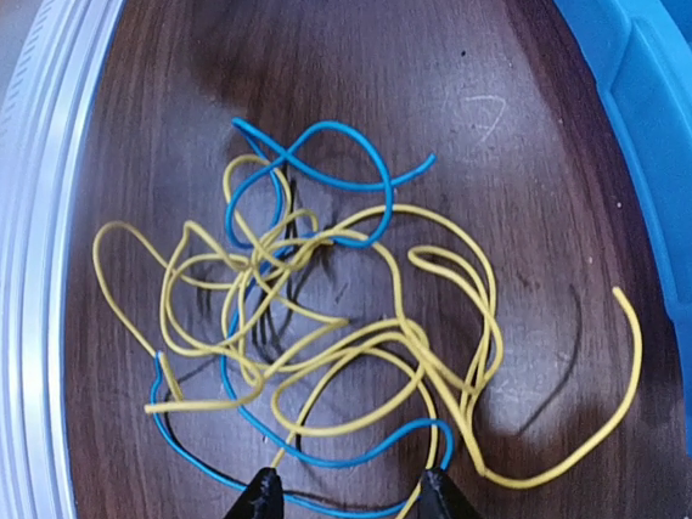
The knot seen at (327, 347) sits 13.7 centimeters from the camera.
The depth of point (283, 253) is 14.5 centimeters.
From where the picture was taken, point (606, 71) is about 9.5 centimeters away.
